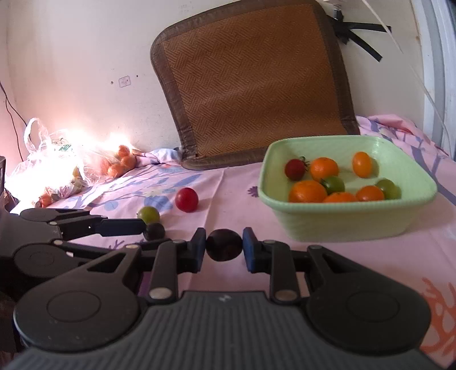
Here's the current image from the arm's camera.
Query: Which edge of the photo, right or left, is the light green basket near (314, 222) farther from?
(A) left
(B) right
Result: A
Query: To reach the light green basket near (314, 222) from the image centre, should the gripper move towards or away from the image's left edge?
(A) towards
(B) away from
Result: B
